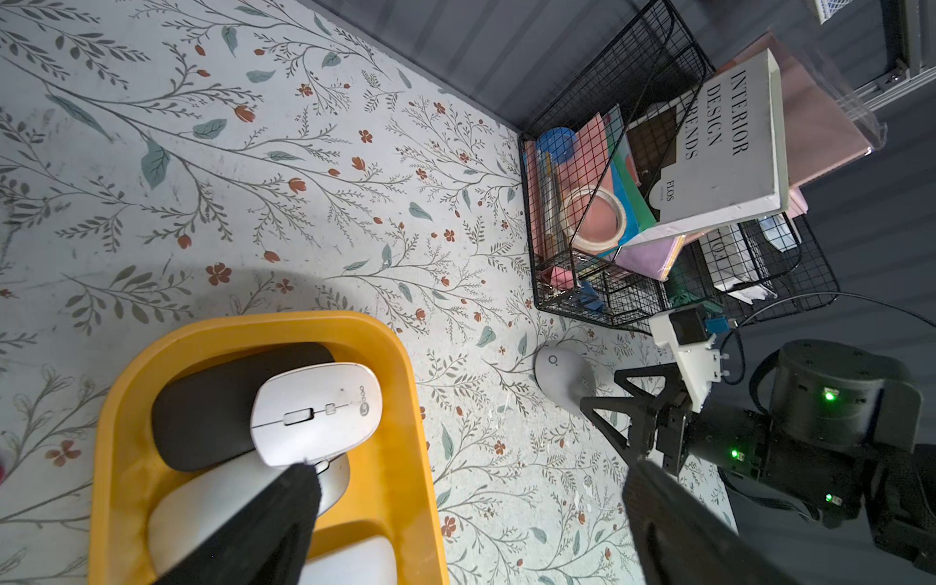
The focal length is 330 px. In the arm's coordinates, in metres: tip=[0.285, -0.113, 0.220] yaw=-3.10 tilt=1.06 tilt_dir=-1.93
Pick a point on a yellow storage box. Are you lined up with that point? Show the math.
Yellow storage box: at (405, 456)
Spot straight below the gripper: (313, 472)
Offset right in the image ≈ 0.054 m
Offset up in the image ≈ 0.010 m
Image right, in the arm's axes = (cos(yaw), sin(yaw)) = (cos(-3.10), sin(-3.10)) = (-0.999, -0.042)
Image up, in the arm's axes = (-sin(yaw), cos(yaw)) = (0.042, -0.999)
Move = offset right × image right + offset up × image up = 0.054 × (-0.999, -0.042) + 0.010 × (0.042, -0.999) = (-0.054, -0.012) m
New position = tip + move = (0.285, -0.113) + (-0.054, -0.012) = (0.231, -0.125) m
Length of the move = √((-0.054)² + (-0.012)²) = 0.055 m
Lined up (within 0.02 m)? 0.055 ≥ 0.02, so no
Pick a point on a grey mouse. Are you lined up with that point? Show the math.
Grey mouse: at (562, 374)
Spot straight below the gripper: (313, 472)
Offset right in the image ≈ 0.265 m
Offset up in the image ≈ 0.098 m
Image right, in the arm's axes = (cos(yaw), sin(yaw)) = (cos(-3.10), sin(-3.10)) = (-0.999, -0.042)
Image up, in the arm's axes = (-sin(yaw), cos(yaw)) = (0.042, -0.999)
Move = offset right × image right + offset up × image up = 0.265 × (-0.999, -0.042) + 0.098 × (0.042, -0.999) = (-0.261, -0.109) m
New position = tip + move = (0.285, -0.113) + (-0.261, -0.109) = (0.024, -0.222) m
Length of the move = √((-0.261)² + (-0.109)²) = 0.283 m
Lined up (within 0.02 m)? 0.283 ≥ 0.02, so no
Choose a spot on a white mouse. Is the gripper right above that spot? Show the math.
White mouse: at (316, 412)
Spot straight below the gripper: (313, 472)
Offset right in the image ≈ -0.017 m
Offset up in the image ≈ 0.033 m
Image right, in the arm's axes = (cos(yaw), sin(yaw)) = (cos(-3.10), sin(-3.10)) = (-0.999, -0.042)
Image up, in the arm's axes = (-sin(yaw), cos(yaw)) = (0.042, -0.999)
Move = offset right × image right + offset up × image up = -0.017 × (-0.999, -0.042) + 0.033 × (0.042, -0.999) = (0.018, -0.032) m
New position = tip + move = (0.285, -0.113) + (0.018, -0.032) = (0.303, -0.145) m
Length of the move = √(0.018² + (-0.032)²) = 0.037 m
Lined up (within 0.02 m)? 0.037 ≥ 0.02, so no
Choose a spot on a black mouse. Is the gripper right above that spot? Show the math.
Black mouse: at (203, 405)
Spot straight below the gripper: (313, 472)
Offset right in the image ≈ -0.078 m
Offset up in the image ≈ 0.036 m
Image right, in the arm's axes = (cos(yaw), sin(yaw)) = (cos(-3.10), sin(-3.10)) = (-0.999, -0.042)
Image up, in the arm's axes = (-sin(yaw), cos(yaw)) = (0.042, -0.999)
Move = offset right × image right + offset up × image up = -0.078 × (-0.999, -0.042) + 0.036 × (0.042, -0.999) = (0.079, -0.033) m
New position = tip + move = (0.285, -0.113) + (0.079, -0.033) = (0.364, -0.146) m
Length of the move = √(0.079² + (-0.033)²) = 0.086 m
Lined up (within 0.02 m)? 0.086 ≥ 0.02, so no
